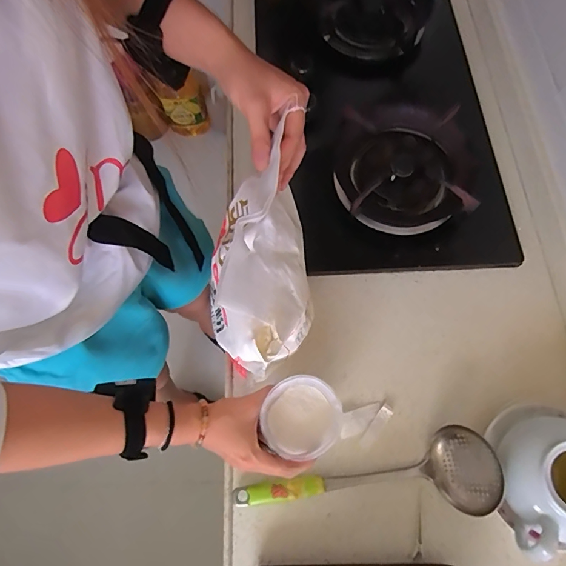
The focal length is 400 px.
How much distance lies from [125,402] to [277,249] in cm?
23.1

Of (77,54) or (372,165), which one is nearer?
(77,54)

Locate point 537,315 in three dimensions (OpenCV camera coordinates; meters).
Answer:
(0.400, 0.051, 0.627)

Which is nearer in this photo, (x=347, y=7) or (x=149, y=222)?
(x=149, y=222)

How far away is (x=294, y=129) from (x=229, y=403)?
30.9cm

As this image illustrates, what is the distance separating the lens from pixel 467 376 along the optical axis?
607 mm

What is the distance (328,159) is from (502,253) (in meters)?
0.344

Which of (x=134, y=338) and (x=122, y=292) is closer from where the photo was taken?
(x=122, y=292)

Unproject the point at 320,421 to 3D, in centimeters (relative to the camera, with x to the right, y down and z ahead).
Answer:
(4.7, 17.3, 49.8)

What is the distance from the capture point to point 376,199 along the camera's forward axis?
67.4 cm

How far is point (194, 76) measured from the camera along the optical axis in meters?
1.521

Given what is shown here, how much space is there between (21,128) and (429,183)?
0.586 metres

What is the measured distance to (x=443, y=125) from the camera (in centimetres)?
67.5

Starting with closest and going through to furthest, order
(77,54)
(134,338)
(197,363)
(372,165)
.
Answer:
(77,54) → (134,338) → (372,165) → (197,363)

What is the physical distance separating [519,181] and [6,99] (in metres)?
0.753

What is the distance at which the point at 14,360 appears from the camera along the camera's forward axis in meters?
0.451

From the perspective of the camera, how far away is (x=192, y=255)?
2.152ft

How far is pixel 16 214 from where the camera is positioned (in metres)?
0.257

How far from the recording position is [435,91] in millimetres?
839

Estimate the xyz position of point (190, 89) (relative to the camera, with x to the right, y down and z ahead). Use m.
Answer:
(-0.350, -0.732, 1.508)

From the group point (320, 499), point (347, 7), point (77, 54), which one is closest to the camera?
point (77, 54)

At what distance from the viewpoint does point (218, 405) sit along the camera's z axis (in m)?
0.463

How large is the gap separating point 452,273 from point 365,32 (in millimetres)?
513
